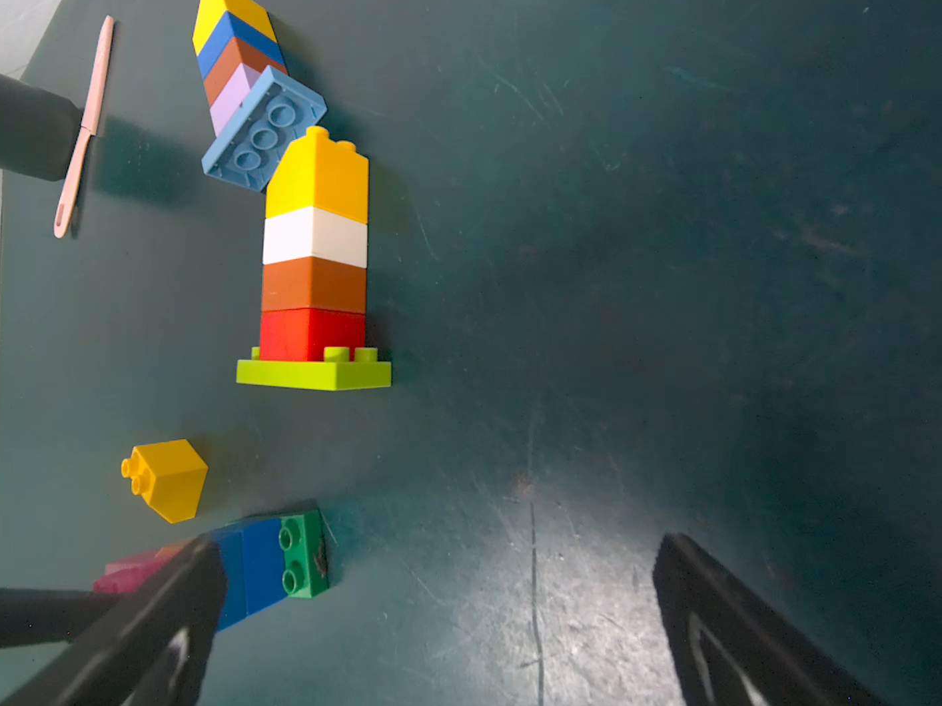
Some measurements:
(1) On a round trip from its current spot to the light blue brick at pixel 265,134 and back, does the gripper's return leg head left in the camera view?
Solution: no
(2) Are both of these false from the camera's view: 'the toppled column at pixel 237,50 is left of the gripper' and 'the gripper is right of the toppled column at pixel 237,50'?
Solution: no
